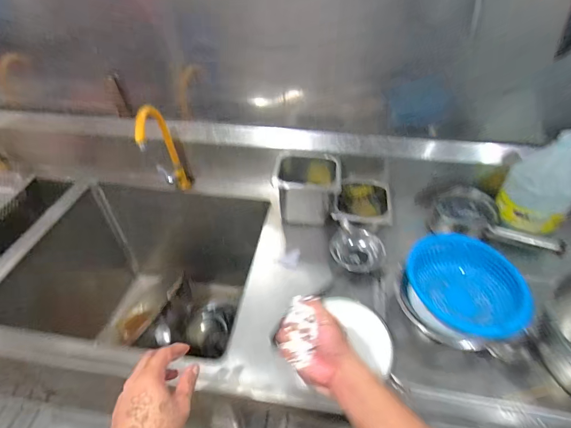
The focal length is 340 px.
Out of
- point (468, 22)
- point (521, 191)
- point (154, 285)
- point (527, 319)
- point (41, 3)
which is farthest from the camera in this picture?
point (154, 285)

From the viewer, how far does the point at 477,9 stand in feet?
2.29

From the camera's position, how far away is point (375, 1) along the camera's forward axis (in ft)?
2.77

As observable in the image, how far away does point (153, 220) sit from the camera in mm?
1404

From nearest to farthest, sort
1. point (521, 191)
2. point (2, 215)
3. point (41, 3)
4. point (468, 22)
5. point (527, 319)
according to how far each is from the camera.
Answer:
point (527, 319)
point (468, 22)
point (521, 191)
point (41, 3)
point (2, 215)

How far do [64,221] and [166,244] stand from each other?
43.7 centimetres

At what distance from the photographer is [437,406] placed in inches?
25.57

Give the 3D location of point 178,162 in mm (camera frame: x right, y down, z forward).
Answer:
(-325, -157, 1047)

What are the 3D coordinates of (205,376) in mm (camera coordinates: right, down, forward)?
(-152, 309, 653)

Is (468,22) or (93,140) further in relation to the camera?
(93,140)

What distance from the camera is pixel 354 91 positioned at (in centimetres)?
97.5

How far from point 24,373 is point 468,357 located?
1574 mm

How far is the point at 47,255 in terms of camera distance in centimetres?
106.0

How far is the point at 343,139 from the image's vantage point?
958 millimetres

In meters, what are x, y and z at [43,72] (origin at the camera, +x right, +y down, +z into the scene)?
(-0.760, -0.444, 1.078)

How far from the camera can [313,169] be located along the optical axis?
40.11 inches

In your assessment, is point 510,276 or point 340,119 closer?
point 510,276

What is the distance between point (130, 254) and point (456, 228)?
3.781ft

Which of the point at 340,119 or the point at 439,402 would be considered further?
the point at 340,119

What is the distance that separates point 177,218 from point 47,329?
579 millimetres

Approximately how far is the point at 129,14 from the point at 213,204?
1.992 ft

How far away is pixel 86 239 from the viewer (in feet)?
3.85

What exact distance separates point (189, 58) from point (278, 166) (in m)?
0.42
